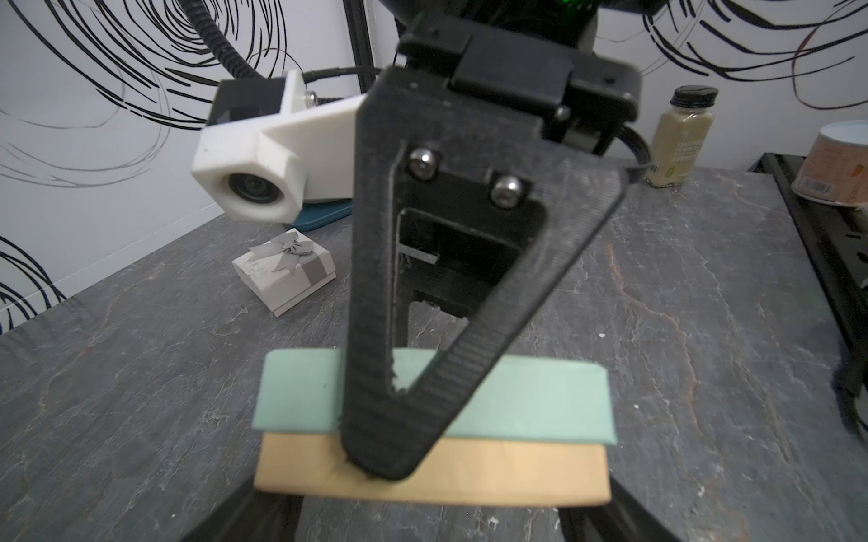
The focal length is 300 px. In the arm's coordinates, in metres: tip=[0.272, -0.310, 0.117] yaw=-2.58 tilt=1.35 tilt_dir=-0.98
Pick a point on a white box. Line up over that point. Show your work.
White box: pixel (285, 287)
Spot straight below the gripper: (431, 444)
Gap right in the picture ≈ -0.155 m
Gap up in the picture ≈ 0.182 m
Picture right, in the arm's axes = (cos(yaw), sin(yaw)) = (cos(-2.58), sin(-2.58)) = (-0.846, -0.533)
Picture up, in the arm's axes = (-sin(yaw), cos(yaw)) = (0.533, -0.846)
Move = gap right × picture right + gap up × picture up = -0.155 × (-0.846, -0.533) + 0.182 × (0.533, -0.846) = (0.228, -0.071) m
Goal = tip + move = (0.272, -0.310) + (0.228, -0.071) = (0.500, -0.381) m
Distance to move = √(0.228² + (-0.071)²) = 0.239 m
Lined up before the move (within 0.02 m)? 0.239 ≥ 0.02, so no
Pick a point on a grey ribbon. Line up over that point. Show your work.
Grey ribbon: pixel (296, 249)
Spot straight below the gripper: (431, 444)
Gap right in the picture ≈ -0.151 m
Gap up in the picture ≈ 0.222 m
Picture right, in the arm's axes = (cos(yaw), sin(yaw)) = (cos(-2.58), sin(-2.58)) = (-0.846, -0.533)
Picture up, in the arm's axes = (-sin(yaw), cos(yaw)) = (0.533, -0.846)
Move = gap right × picture right + gap up × picture up = -0.151 × (-0.846, -0.533) + 0.222 × (0.533, -0.846) = (0.246, -0.107) m
Goal = tip + move = (0.272, -0.310) + (0.246, -0.107) = (0.518, -0.417) m
Distance to move = √(0.246² + (-0.107)²) = 0.268 m
Lined up before the move (within 0.02 m)? 0.268 ≥ 0.02, so no
